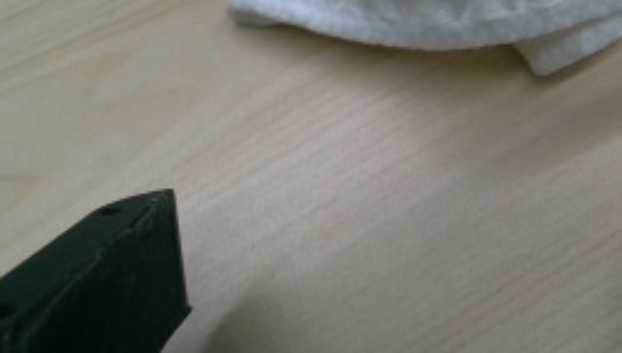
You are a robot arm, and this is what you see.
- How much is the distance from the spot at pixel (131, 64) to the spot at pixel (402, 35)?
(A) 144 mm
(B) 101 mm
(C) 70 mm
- C
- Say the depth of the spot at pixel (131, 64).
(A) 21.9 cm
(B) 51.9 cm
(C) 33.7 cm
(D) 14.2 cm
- D
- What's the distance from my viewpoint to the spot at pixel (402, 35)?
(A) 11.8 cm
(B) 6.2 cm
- A
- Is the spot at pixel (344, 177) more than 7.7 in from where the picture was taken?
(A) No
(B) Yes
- A
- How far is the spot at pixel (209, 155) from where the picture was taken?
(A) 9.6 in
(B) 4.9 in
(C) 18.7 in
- B
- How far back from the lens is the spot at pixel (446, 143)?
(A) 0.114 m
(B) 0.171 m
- A
